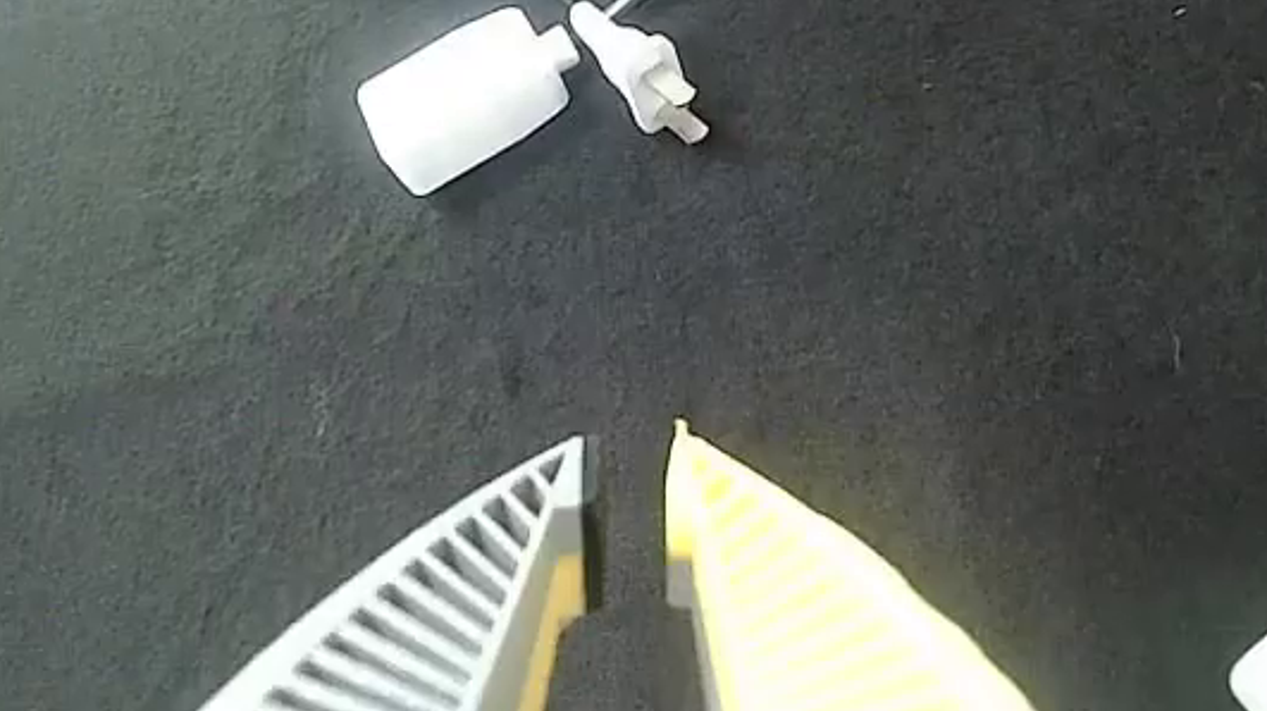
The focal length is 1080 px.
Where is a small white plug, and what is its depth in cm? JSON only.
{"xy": [638, 60], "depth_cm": 26.7}
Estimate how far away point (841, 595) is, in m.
0.103
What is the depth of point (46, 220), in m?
0.377
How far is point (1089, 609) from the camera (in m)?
0.199
